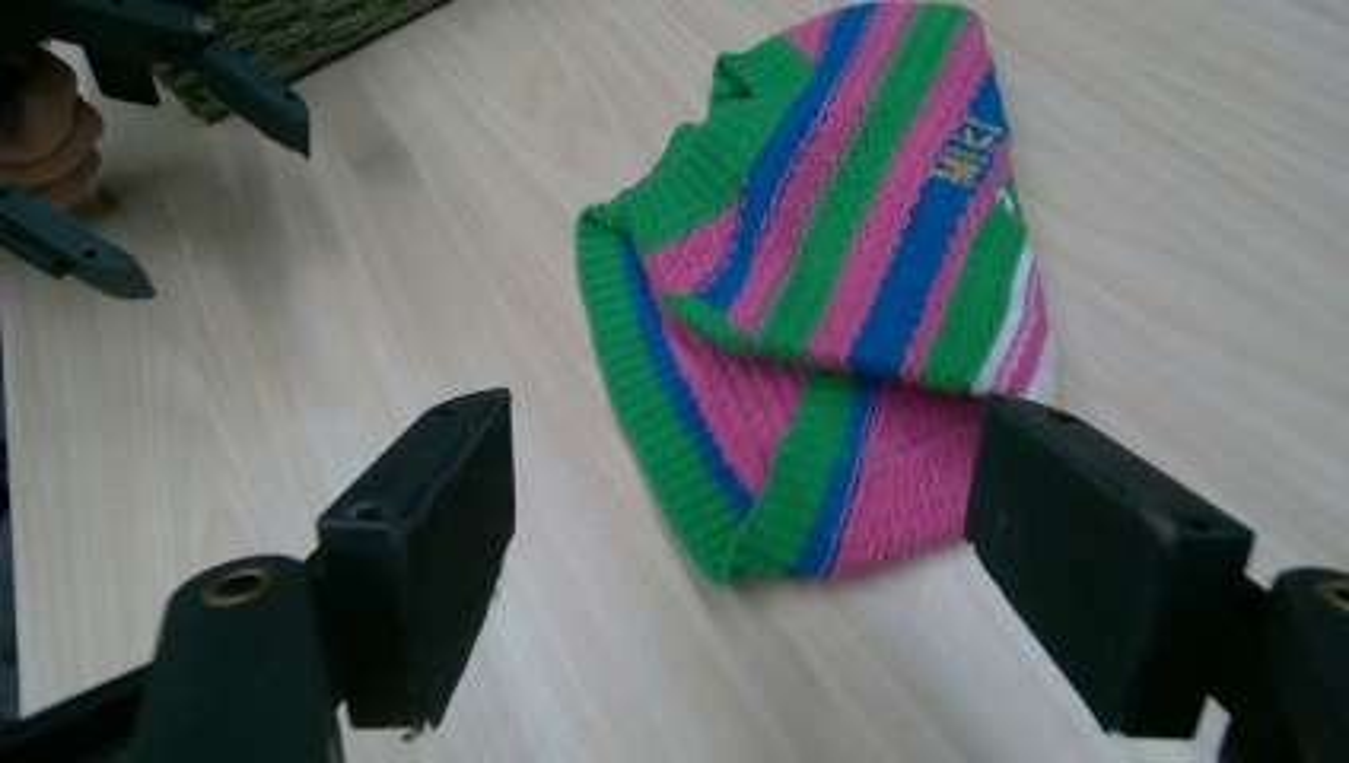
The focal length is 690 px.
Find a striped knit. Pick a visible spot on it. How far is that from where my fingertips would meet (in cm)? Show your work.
Where the fingertips would meet: at (728, 421), depth ≈ 11.2 cm
Striped knit: at (812, 294), depth ≈ 20.8 cm
Ahead = object depth - fingertip depth = 20.8 - 11.2 = 9.6 cm
Right of the fingertips ≈ 3.3 cm
Down from the fingertips ≈ -3.3 cm
Straight-line distance = √(ahead² + right² + down²) = √(9.6² + 3.3² + (-3.3)²) = 10.7 cm
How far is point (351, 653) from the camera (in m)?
0.07
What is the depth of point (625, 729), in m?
0.18
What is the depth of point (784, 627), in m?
0.18
